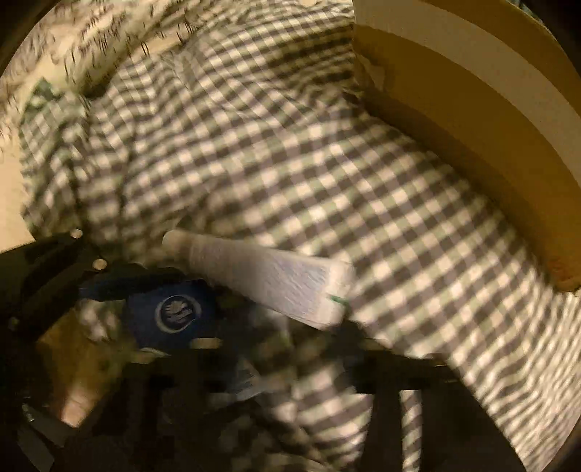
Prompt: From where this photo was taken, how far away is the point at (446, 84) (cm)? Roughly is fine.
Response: It's 8 cm away.

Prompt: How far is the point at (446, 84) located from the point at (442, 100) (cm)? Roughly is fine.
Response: That's roughly 1 cm.

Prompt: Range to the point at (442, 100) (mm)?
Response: About 86 mm.

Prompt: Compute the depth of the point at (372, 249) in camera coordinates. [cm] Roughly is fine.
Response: Roughly 12 cm.

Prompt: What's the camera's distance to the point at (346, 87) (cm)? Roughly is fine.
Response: The point at (346, 87) sits about 16 cm away.

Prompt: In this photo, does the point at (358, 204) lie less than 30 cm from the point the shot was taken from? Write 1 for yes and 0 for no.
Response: 1

